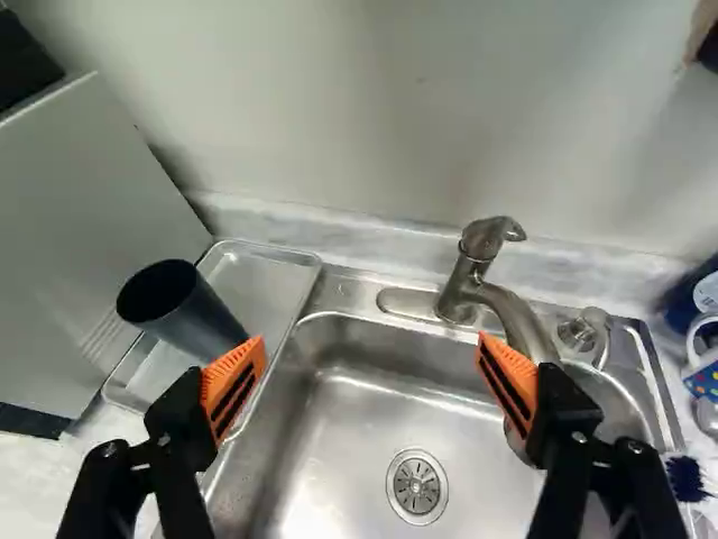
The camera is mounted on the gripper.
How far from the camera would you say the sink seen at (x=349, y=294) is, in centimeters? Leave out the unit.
49.3
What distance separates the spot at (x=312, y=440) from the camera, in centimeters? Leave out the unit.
53.0
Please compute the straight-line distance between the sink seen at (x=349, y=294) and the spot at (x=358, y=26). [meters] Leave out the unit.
0.364
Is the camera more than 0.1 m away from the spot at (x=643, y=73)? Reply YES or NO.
YES
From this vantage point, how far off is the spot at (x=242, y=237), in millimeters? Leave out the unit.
565
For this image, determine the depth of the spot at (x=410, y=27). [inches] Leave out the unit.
10.5
